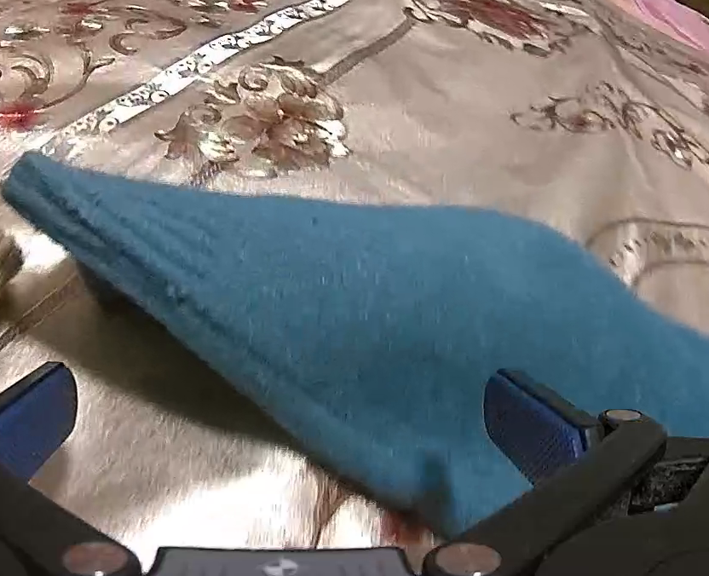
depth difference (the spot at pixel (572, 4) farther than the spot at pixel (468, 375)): 14.7 in.
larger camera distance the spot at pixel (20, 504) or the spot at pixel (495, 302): The spot at pixel (495, 302).
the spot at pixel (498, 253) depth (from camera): 7.6 in.
